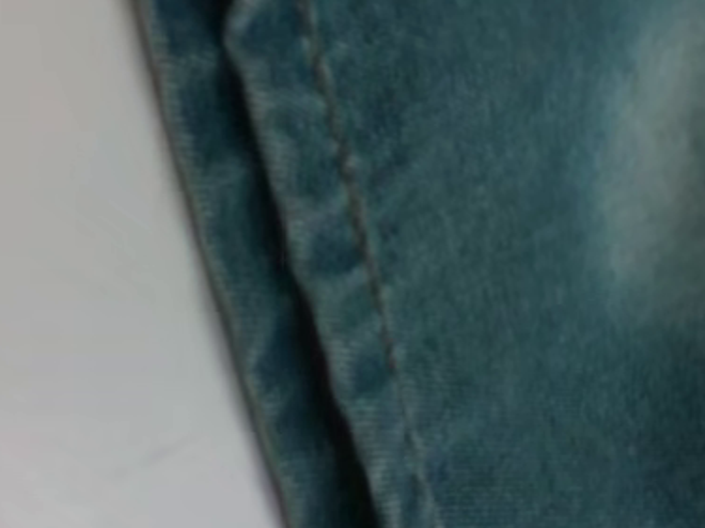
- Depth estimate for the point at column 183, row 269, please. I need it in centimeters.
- The point at column 183, row 269 sits about 15.0 centimeters away.
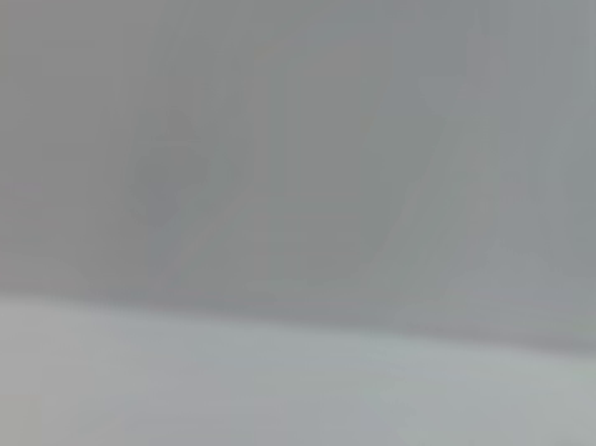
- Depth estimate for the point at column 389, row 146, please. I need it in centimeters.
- The point at column 389, row 146 sits about 53.6 centimeters away.
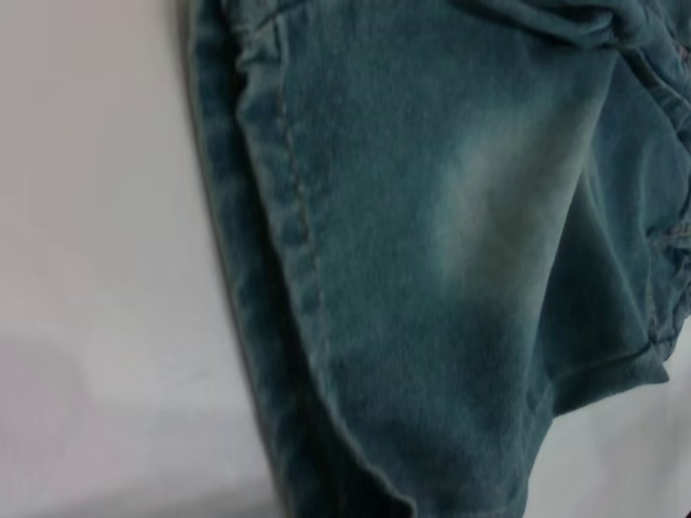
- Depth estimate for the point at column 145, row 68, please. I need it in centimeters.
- The point at column 145, row 68 sits about 14.5 centimeters away.
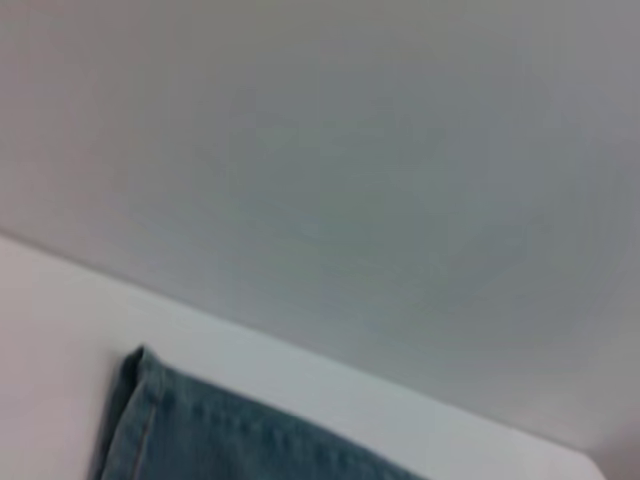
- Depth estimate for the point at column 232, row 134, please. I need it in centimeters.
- The point at column 232, row 134 sits about 33.5 centimeters away.
